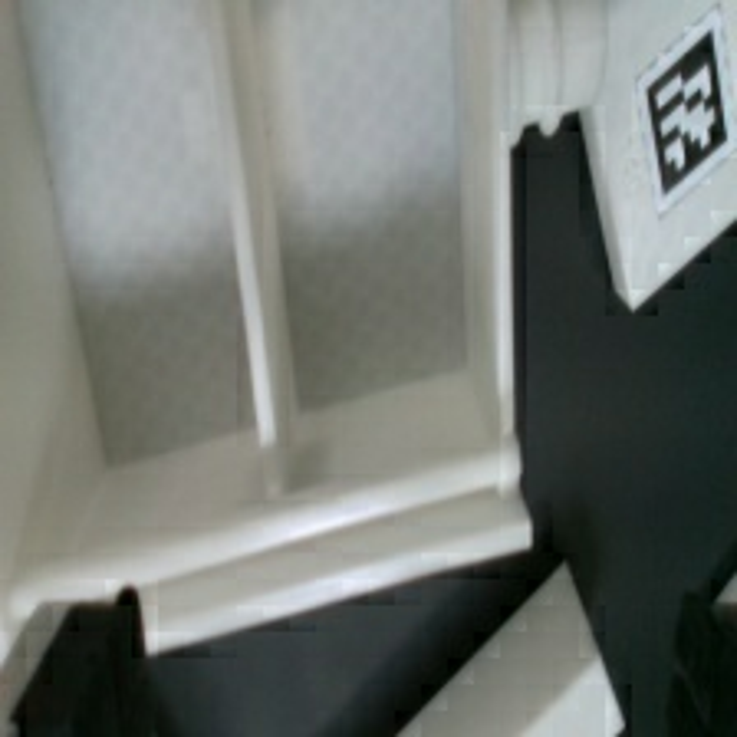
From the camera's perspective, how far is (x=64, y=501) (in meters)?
0.151

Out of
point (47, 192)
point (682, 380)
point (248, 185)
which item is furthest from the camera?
point (682, 380)

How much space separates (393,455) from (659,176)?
0.093 meters

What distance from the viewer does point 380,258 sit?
0.166 m

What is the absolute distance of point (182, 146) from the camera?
0.155 m

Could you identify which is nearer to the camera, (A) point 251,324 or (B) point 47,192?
(A) point 251,324

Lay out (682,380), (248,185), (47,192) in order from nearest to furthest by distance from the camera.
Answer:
(248,185) < (47,192) < (682,380)

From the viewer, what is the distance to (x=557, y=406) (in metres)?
0.183

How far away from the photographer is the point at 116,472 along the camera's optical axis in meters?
0.172

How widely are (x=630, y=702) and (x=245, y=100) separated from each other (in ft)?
0.646

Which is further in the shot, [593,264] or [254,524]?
[593,264]

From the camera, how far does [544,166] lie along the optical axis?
16.5 cm

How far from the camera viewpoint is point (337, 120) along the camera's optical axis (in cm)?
15.7

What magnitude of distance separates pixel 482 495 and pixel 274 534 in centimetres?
5.1

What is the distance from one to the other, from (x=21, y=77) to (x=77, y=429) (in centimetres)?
5.9

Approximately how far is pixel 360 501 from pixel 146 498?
7.3cm

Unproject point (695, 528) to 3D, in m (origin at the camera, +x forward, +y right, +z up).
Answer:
(0.197, 0.122, -0.035)

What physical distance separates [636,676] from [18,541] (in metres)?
0.216

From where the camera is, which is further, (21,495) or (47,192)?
(47,192)

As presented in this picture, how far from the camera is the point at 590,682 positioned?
6.69 inches

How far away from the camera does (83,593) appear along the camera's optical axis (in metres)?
0.126

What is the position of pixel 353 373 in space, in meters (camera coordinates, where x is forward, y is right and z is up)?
(0.173, -0.007, -0.002)

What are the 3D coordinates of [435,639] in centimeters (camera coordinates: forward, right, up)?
(20.1, 2.4, -6.0)
